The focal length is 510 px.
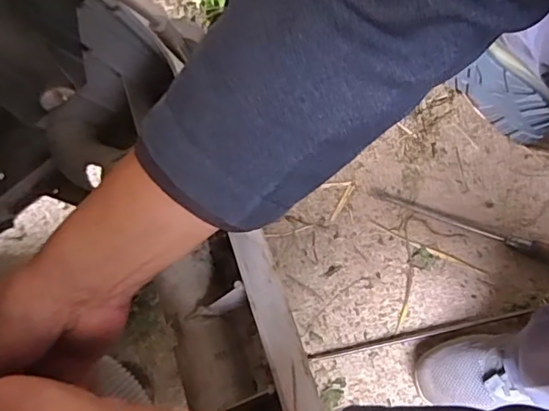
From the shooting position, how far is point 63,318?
31.0 centimetres

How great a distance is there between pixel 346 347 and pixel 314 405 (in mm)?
289

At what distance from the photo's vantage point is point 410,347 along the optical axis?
0.59 m

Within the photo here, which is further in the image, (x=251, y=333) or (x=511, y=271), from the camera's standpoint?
(x=511, y=271)

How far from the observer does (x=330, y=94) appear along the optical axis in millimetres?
254

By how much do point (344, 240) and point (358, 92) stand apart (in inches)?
16.34

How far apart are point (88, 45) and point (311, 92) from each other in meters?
0.25

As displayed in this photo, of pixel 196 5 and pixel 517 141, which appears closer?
pixel 517 141

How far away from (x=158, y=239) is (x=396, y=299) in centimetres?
39.5

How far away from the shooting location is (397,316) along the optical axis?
60.8cm

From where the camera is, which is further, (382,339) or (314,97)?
(382,339)

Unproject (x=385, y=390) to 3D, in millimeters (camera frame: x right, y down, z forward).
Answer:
(133, 221, 574)

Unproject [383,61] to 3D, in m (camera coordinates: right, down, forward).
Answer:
(0.054, -0.069, 0.249)

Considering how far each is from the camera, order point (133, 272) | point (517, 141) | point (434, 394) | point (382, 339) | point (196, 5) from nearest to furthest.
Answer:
point (133, 272) → point (434, 394) → point (382, 339) → point (517, 141) → point (196, 5)

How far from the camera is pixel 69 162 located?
466 mm

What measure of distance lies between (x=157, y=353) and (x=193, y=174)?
1.342 feet

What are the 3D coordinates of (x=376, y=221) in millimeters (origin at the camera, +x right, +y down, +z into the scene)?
(137, 22, 660)

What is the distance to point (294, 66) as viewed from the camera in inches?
9.80

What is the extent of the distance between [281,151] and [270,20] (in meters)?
0.06

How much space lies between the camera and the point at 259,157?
27.6 cm

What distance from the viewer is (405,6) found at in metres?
0.23

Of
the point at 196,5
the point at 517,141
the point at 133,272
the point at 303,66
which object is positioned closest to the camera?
the point at 303,66

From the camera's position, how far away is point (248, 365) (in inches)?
14.33
